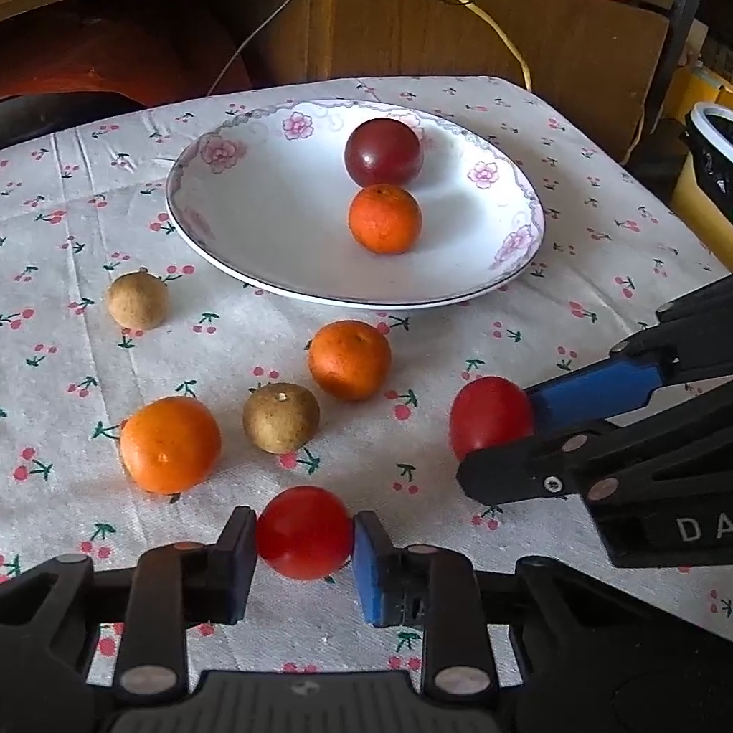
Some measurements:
Query: With a barrier placed midway between the black liner and the small orange at (384, 219), which side of it in the image, left or right, would the arm reach to grab the small orange at (384, 219)?
Result: left
Query: If the camera pans steadily, which direction, right or left, keeps the black liner in view the longest?
Result: right
Query: For the black liner and the small orange at (384, 219) to be equally far from the camera by moving only the small orange at (384, 219), should the small orange at (384, 219) go away from the camera or toward the camera?
Result: away from the camera
Query: Would the black liner need a longer hook than the small orange at (384, 219) to pull it in to the camera?
Result: yes
